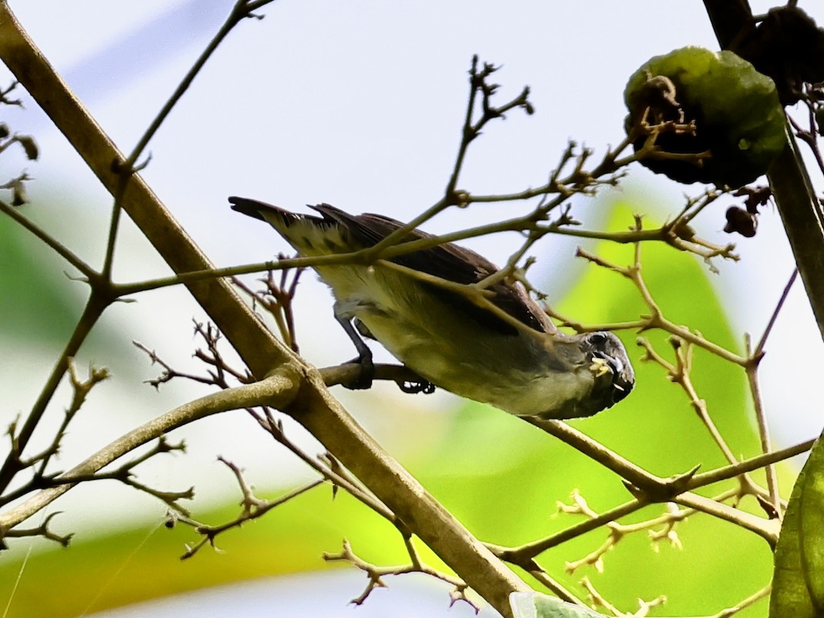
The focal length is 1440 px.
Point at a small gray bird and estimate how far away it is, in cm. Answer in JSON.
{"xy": [454, 319], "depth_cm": 34.1}
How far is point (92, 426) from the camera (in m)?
0.34
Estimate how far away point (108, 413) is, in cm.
34.7
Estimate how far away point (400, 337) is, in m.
0.34
